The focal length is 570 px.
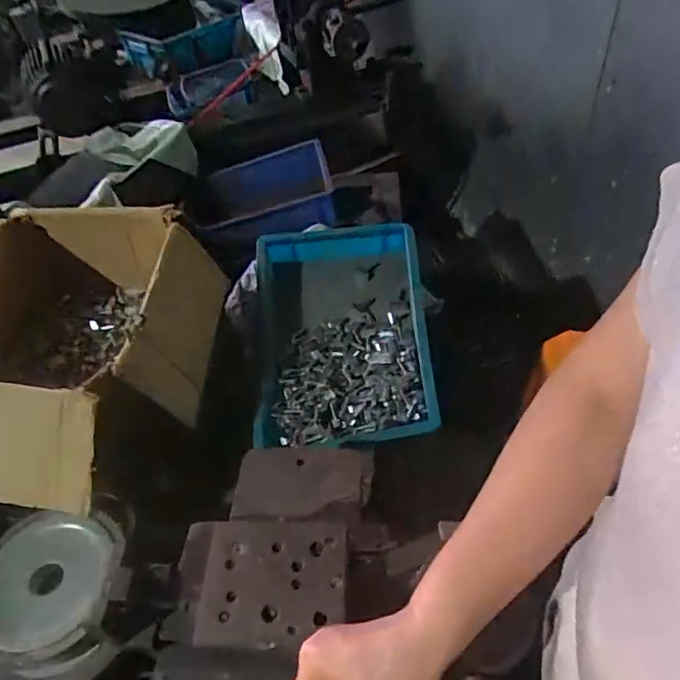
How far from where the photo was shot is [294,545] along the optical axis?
45.6cm

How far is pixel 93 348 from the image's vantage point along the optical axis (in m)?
0.858

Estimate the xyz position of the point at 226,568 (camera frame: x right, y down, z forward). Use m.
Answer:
(-0.089, 0.180, 0.451)

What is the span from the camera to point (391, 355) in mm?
837

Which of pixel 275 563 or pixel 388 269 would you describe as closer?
pixel 275 563

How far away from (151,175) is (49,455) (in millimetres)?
680

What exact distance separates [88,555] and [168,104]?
1.295 m

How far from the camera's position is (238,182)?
1.257 metres

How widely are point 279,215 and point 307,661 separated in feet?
2.791

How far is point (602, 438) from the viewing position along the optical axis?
14.31 inches

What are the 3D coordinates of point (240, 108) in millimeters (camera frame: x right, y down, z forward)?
(-256, -594, 1472)

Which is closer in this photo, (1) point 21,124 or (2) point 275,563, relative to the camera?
(2) point 275,563

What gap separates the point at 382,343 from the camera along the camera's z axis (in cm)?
85.8

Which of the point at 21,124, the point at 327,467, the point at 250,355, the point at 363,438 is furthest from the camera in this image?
the point at 21,124

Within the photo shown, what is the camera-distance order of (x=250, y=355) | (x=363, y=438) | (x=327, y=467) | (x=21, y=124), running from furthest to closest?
(x=21, y=124)
(x=250, y=355)
(x=363, y=438)
(x=327, y=467)

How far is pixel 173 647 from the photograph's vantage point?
454 millimetres

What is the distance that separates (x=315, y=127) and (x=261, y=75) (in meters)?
0.197

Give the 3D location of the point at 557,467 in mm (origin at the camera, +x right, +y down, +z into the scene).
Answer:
(141, 83, 371)

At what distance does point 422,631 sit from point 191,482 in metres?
0.474

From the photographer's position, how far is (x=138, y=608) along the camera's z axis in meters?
0.442

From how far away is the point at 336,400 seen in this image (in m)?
0.820

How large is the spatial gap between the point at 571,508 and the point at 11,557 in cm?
56.9

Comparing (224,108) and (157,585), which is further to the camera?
(224,108)
